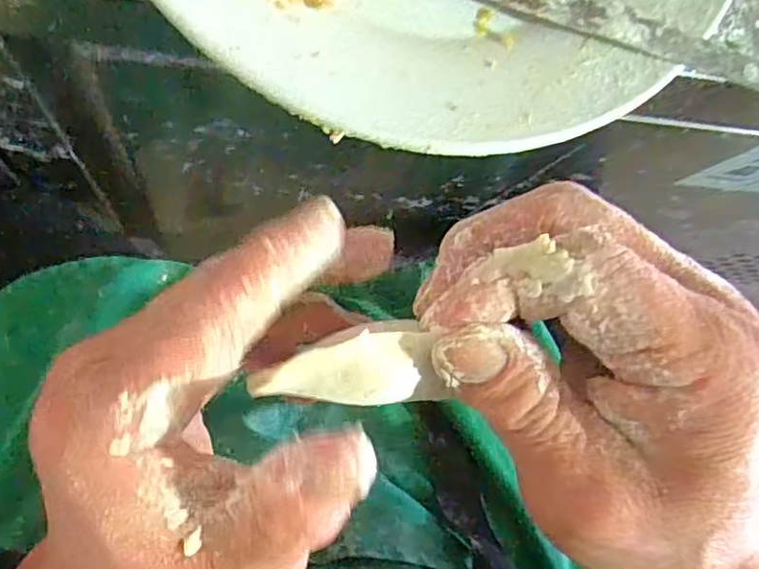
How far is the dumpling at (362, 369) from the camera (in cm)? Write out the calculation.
Edges: (248, 377), (432, 360)
Real span ≈ 5.0 cm
Span in pixels = √((432 - 248)² + (377 - 360)²) = 185 px
Focal length ≈ 630 px
Distance from the camera = focal length · real span / span in pixels = 630 · 5.0 / 185 = 17.0 cm
